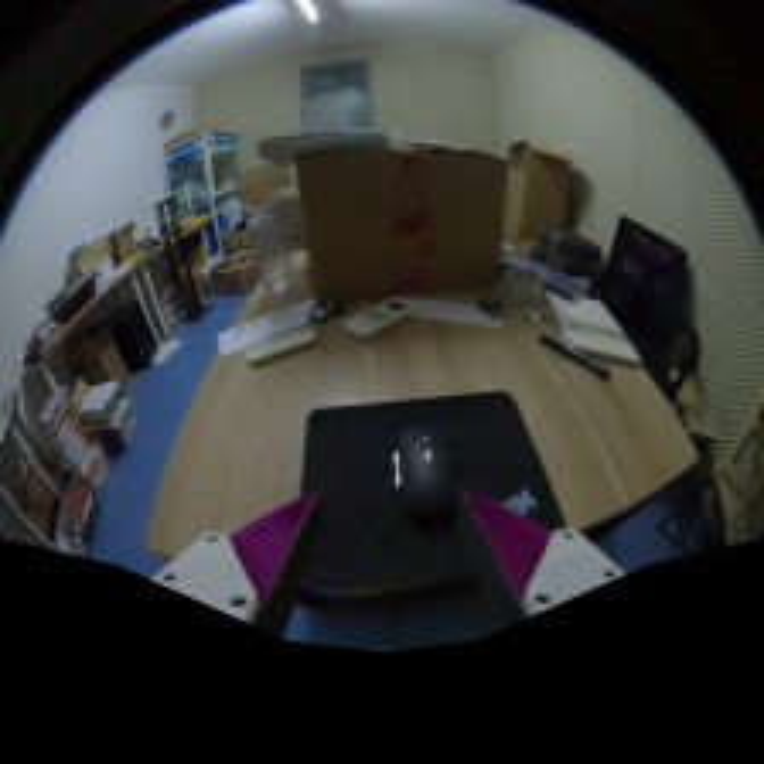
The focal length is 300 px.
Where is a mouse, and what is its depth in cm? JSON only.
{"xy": [431, 492], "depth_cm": 23.9}
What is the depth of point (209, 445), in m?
0.328
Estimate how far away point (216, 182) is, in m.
2.495
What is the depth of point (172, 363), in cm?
173.7
